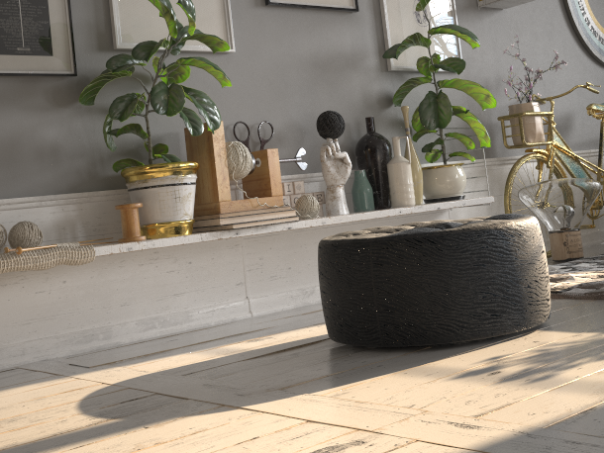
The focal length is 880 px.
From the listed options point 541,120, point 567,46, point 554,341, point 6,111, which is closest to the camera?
point 554,341

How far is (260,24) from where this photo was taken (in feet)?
13.0

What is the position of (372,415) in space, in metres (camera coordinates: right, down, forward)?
(0.15, 0.39, 1.87)

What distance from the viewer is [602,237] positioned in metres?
5.61

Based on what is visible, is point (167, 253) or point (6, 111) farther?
point (167, 253)

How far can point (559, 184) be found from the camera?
4487 millimetres

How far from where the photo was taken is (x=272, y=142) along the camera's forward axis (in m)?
3.98

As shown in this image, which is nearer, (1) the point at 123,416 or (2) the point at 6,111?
(1) the point at 123,416

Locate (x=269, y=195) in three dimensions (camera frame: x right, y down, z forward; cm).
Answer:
(-13, -13, 365)

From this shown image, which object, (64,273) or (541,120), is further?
(541,120)

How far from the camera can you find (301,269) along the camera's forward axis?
159 inches

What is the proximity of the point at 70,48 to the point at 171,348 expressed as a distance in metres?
1.21

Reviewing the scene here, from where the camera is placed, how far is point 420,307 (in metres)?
2.53

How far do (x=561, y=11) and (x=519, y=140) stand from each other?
4.00 ft

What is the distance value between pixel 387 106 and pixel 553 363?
8.15ft

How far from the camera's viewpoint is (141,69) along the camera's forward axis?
3.57 m

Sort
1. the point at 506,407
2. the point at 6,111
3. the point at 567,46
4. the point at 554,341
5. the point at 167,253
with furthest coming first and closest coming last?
the point at 567,46 → the point at 167,253 → the point at 6,111 → the point at 554,341 → the point at 506,407

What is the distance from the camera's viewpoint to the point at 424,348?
2.60 metres

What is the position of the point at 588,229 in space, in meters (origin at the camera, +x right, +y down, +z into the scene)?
(1.81, 0.02, 5.54)

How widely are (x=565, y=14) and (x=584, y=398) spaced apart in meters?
4.27

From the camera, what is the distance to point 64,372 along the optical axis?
2909 mm

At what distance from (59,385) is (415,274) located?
3.65 feet

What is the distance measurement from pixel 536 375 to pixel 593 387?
0.19 metres
